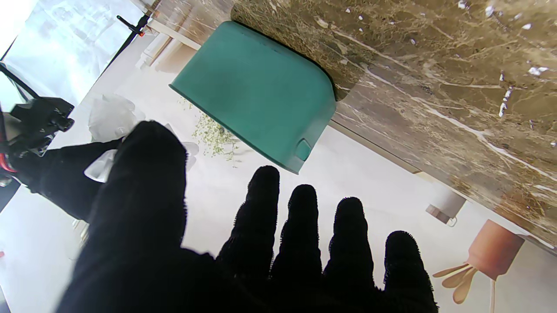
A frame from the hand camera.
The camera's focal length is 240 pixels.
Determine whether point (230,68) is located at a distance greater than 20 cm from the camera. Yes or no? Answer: yes
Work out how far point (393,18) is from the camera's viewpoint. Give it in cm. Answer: 18.1 cm
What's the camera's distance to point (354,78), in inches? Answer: 12.1 in
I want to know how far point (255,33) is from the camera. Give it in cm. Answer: 36.1 cm
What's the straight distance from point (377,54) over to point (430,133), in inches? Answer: 5.7 in
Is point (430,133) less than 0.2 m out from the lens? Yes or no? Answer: no
